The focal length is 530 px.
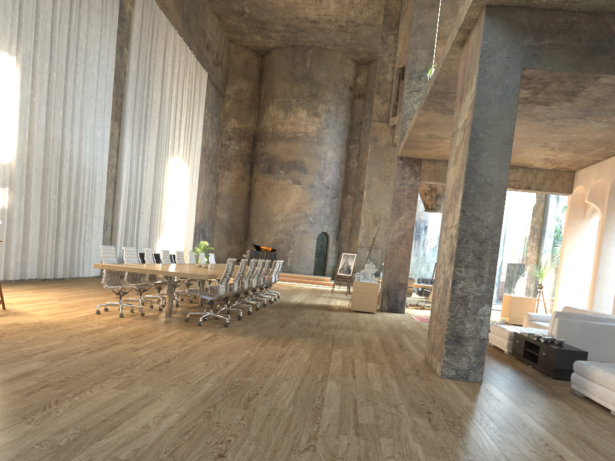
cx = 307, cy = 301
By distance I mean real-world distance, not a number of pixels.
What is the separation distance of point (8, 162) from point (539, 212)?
14873mm

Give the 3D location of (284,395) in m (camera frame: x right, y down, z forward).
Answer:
(-0.19, 0.76, 4.29)

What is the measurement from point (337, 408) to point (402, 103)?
1114 centimetres

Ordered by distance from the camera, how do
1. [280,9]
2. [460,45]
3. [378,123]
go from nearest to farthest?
1. [460,45]
2. [378,123]
3. [280,9]

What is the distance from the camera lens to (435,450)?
3327 mm

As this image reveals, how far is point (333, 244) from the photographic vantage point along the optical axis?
2786 cm

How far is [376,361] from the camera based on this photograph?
247 inches

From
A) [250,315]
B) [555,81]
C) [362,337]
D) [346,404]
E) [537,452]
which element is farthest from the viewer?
[250,315]

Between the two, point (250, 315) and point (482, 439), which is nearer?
point (482, 439)

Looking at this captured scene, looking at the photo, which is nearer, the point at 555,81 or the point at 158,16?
the point at 555,81

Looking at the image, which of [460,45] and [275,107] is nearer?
[460,45]

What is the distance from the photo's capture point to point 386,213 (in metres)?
20.0

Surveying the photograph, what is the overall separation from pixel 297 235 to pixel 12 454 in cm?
2448

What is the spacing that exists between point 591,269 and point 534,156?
1786 cm

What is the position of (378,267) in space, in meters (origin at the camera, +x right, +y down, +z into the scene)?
(6.91, -3.37, 51.71)

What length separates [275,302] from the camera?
41.9ft

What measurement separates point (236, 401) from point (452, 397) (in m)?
2.04

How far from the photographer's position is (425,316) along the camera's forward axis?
13116 millimetres

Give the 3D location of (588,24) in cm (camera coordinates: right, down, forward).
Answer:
(282, -277, 528)

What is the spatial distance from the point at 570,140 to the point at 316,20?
1672 cm

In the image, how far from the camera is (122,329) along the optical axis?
6.72m

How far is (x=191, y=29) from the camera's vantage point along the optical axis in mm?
20718

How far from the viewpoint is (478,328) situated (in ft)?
18.3
